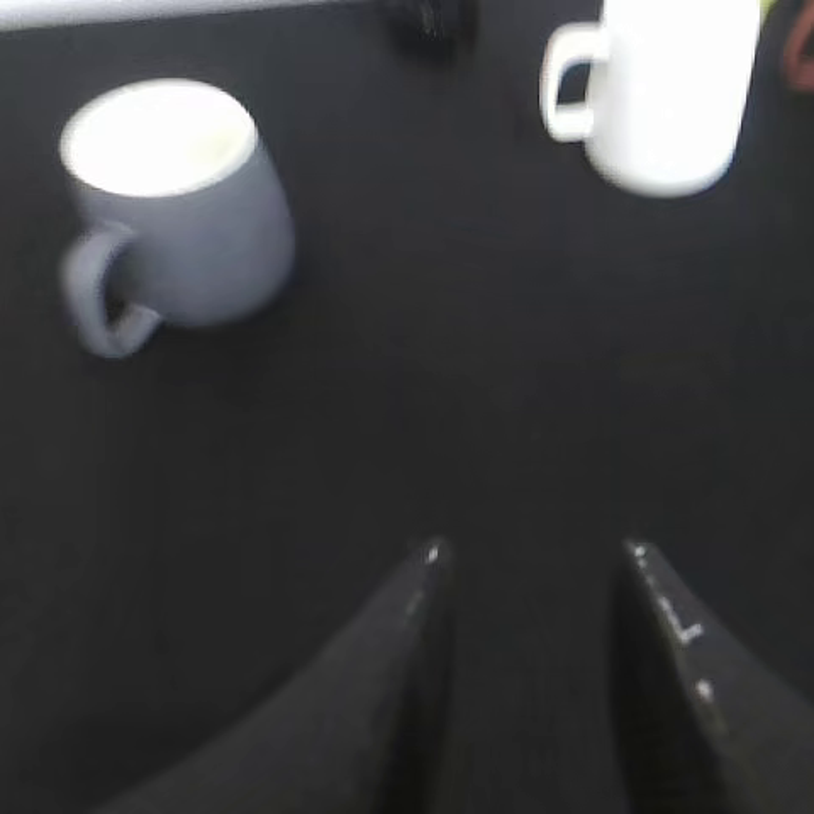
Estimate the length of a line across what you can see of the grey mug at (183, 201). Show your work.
Real size ~ 8.2 cm
Edges: (87, 232), (276, 172)
Size in the image = sqrt((276 - 87)**2 + (232 - 172)**2) = 198 px
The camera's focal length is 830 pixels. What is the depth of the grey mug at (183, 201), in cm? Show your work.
Distance = focal length * real size / size in the image = 830 * 8.2 / 198 = 34.4 cm
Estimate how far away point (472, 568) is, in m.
0.309
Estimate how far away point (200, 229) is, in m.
0.350
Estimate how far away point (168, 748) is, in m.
0.267
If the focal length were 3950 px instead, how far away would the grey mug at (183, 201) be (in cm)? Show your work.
Distance = focal length * real size / size in the image = 3950 * 8.2 / 198 = 163.6 cm
